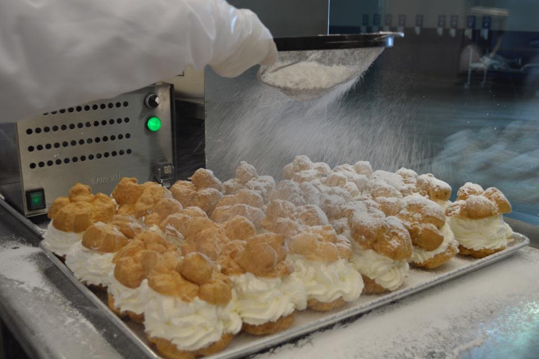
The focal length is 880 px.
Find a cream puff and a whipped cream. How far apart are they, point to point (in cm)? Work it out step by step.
Cream puff: pixel (263, 282), depth ~ 88.8 cm
Whipped cream: pixel (189, 321), depth ~ 83.4 cm
Difference in the image plane ~ 7.6 cm
Depth difference = 88.8 - 83.4 = 5.4 cm
Total distance = sqrt(difference in the image plane**2 + depth difference**2) = sqrt(7.6**2 + 5.4**2) = 9.3 cm
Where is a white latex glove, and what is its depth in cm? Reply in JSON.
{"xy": [244, 46], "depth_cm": 92.4}
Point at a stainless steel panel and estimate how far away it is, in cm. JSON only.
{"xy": [94, 144], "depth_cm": 120.3}
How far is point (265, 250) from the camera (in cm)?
89.0
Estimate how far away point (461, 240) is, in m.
1.085
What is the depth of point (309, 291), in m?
0.926
